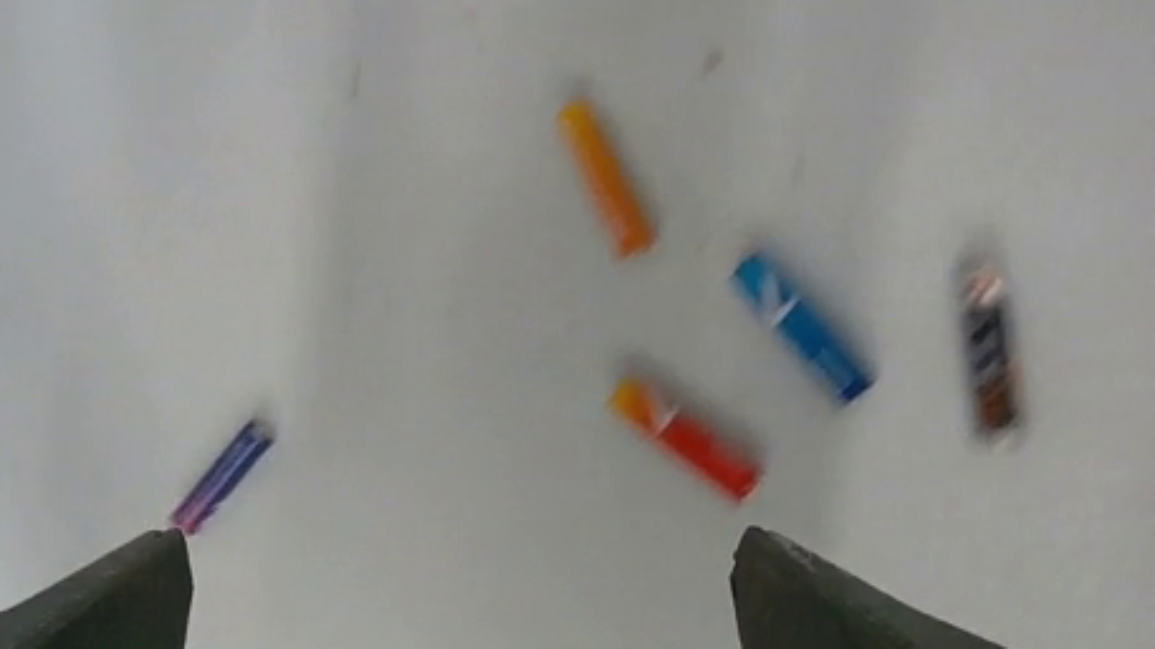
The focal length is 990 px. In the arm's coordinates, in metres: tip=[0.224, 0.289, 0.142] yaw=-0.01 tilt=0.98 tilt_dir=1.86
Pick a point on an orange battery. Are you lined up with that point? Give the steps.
Orange battery: at (617, 200)
Going straight down, the gripper lands at: (660, 520)
Offset right in the picture ≈ -0.006 m
Offset up in the picture ≈ 0.083 m
Picture right, in the arm's axes = (cos(yaw), sin(yaw)) = (cos(-0.01), sin(-0.01)) = (1.000, -0.010)
Picture up, in the arm's axes = (-sin(yaw), cos(yaw)) = (0.010, 1.000)
Move = offset right * picture right + offset up * picture up = -0.006 * (1.000, -0.010) + 0.083 * (0.010, 1.000) = (-0.005, 0.083) m
Target = tip + move = (0.224, 0.289) + (-0.005, 0.083) = (0.219, 0.372) m
Distance to move = sqrt((-0.005)^2 + 0.083^2) = 0.083 m
Lined up (within 0.02 m)? 0.083 >= 0.02, so no
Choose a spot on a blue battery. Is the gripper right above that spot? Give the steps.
Blue battery: at (764, 281)
Going straight down, the gripper lands at: (660, 520)
Offset right in the picture ≈ 0.029 m
Offset up in the picture ≈ 0.058 m
Picture right, in the arm's axes = (cos(yaw), sin(yaw)) = (cos(-0.01), sin(-0.01)) = (1.000, -0.010)
Picture up, in the arm's axes = (-sin(yaw), cos(yaw)) = (0.010, 1.000)
Move = offset right * picture right + offset up * picture up = 0.029 * (1.000, -0.010) + 0.058 * (0.010, 1.000) = (0.030, 0.058) m
Target = tip + move = (0.224, 0.289) + (0.030, 0.058) = (0.254, 0.347) m
Distance to move = sqrt(0.030^2 + 0.058^2) = 0.065 m
Lined up (within 0.02 m)? 0.065 >= 0.02, so no
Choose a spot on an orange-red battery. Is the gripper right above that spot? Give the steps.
Orange-red battery: at (640, 402)
Going straight down, the gripper lands at: (660, 520)
Offset right in the picture ≈ -0.003 m
Offset up in the picture ≈ 0.031 m
Picture right, in the arm's axes = (cos(yaw), sin(yaw)) = (cos(-0.01), sin(-0.01)) = (1.000, -0.010)
Picture up, in the arm's axes = (-sin(yaw), cos(yaw)) = (0.010, 1.000)
Move = offset right * picture right + offset up * picture up = -0.003 * (1.000, -0.010) + 0.031 * (0.010, 1.000) = (-0.003, 0.031) m
Target = tip + move = (0.224, 0.289) + (-0.003, 0.031) = (0.221, 0.320) m
Distance to move = sqrt((-0.003)^2 + 0.031^2) = 0.031 m
Lined up (within 0.02 m)? 0.031 >= 0.02, so no
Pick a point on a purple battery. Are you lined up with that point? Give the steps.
Purple battery: at (251, 440)
Going straight down, the gripper lands at: (660, 520)
Offset right in the picture ≈ -0.124 m
Offset up in the picture ≈ 0.024 m
Picture right, in the arm's axes = (cos(yaw), sin(yaw)) = (cos(-0.01), sin(-0.01)) = (1.000, -0.010)
Picture up, in the arm's axes = (-sin(yaw), cos(yaw)) = (0.010, 1.000)
Move = offset right * picture right + offset up * picture up = -0.124 * (1.000, -0.010) + 0.024 * (0.010, 1.000) = (-0.124, 0.025) m
Target = tip + move = (0.224, 0.289) + (-0.124, 0.025) = (0.100, 0.314) m
Distance to move = sqrt((-0.124)^2 + 0.025^2) = 0.126 m
Lined up (within 0.02 m)? 0.126 >= 0.02, so no
